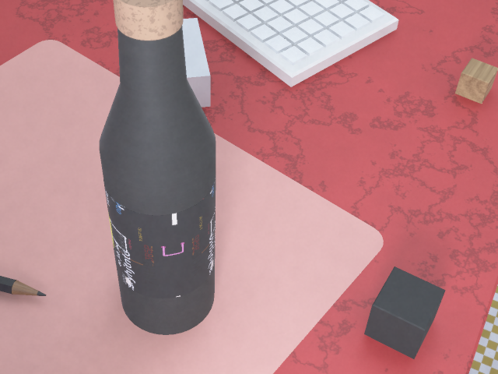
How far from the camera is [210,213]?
1.401 ft

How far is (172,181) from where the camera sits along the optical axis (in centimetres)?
38.4

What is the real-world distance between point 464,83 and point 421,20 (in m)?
0.106

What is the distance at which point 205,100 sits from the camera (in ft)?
2.041

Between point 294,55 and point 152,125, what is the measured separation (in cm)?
30.5

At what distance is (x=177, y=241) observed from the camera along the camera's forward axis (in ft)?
1.372

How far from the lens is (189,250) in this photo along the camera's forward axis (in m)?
0.430

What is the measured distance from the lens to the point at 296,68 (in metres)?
0.643

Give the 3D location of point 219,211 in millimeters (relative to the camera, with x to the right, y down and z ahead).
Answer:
(-21, 17, 554)

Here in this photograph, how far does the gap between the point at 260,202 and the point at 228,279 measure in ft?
0.232

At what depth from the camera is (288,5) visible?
697 millimetres

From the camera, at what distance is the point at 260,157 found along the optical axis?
1.943 ft

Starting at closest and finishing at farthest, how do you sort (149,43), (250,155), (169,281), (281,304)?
1. (149,43)
2. (169,281)
3. (281,304)
4. (250,155)

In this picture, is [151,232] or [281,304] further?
[281,304]

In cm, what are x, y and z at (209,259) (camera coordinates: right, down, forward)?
(-2.3, 4.2, 45.6)

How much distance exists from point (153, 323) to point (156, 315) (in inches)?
0.42

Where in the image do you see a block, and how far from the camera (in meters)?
(476,80), 0.631 meters

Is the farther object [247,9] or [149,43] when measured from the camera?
[247,9]
